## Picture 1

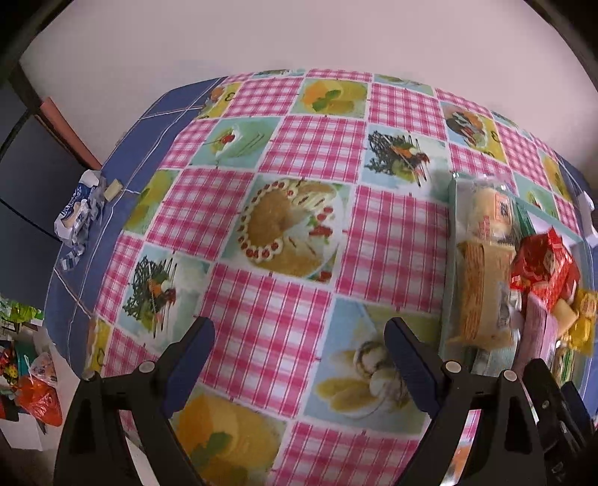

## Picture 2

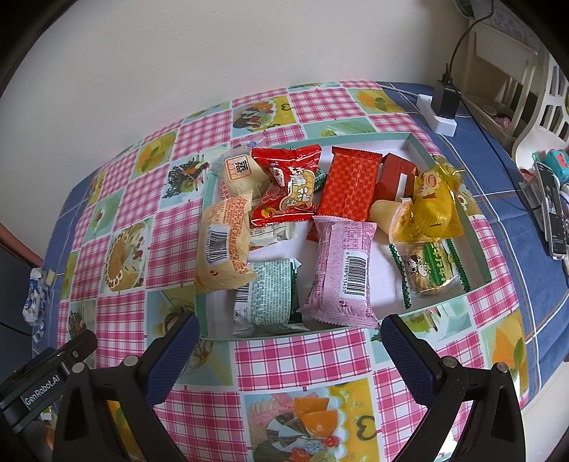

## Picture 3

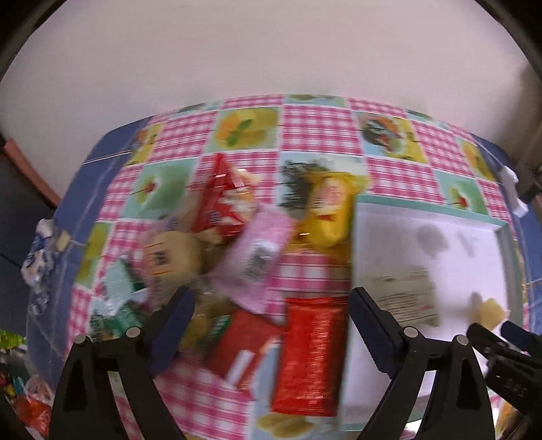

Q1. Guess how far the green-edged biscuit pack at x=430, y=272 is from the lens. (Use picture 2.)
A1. The z-distance from the camera to the green-edged biscuit pack at x=430, y=272 is 17.2 cm.

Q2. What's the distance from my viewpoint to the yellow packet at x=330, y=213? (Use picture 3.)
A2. Looking through the camera, the yellow packet at x=330, y=213 is about 18.0 cm away.

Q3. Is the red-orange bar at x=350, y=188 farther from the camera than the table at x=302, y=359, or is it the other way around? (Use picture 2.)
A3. Out of the red-orange bar at x=350, y=188 and the table at x=302, y=359, the one further from the camera is the red-orange bar.

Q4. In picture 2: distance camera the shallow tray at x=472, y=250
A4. From where the picture was taken, the shallow tray at x=472, y=250 is about 17.7 cm away.

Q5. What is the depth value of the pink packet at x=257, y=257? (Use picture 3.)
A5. The depth of the pink packet at x=257, y=257 is 18.2 cm.

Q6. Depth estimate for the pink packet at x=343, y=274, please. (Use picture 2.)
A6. In camera coordinates, the pink packet at x=343, y=274 has a depth of 16.6 cm.

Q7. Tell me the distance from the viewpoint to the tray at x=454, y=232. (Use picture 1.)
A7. The range from the camera to the tray at x=454, y=232 is 18.2 cm.

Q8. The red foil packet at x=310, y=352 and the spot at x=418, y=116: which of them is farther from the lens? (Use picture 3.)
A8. Of the red foil packet at x=310, y=352 and the spot at x=418, y=116, the one with the larger depth is the spot at x=418, y=116.

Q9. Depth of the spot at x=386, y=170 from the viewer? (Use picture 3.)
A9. Along the camera's viewing axis, the spot at x=386, y=170 is 25.4 cm out.

